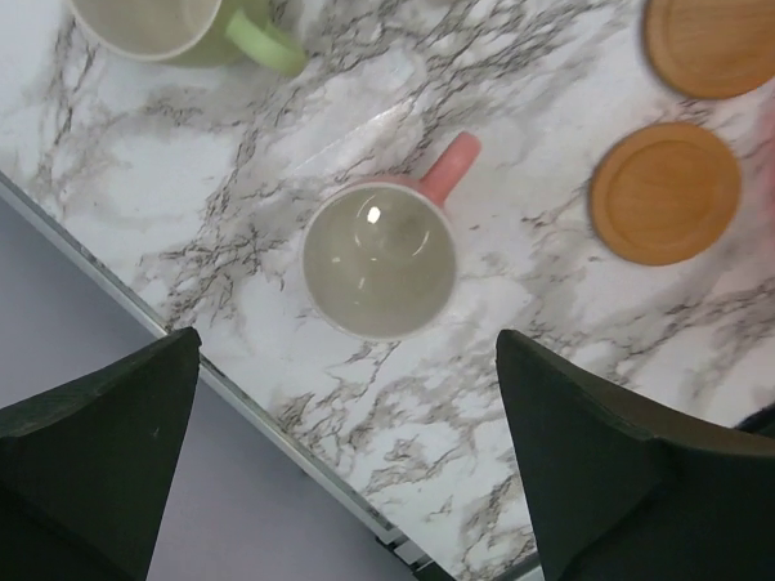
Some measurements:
which way from the gripper is the green mug at 173,13 in the image, left or right? -> left
which way does the pink mug at 379,242 need to move to get to the green mug at 173,13? left or right? -> left
To get to the green mug at 173,13, what vertical direction in the photo does the pink mug at 379,242 need to move in? -> up
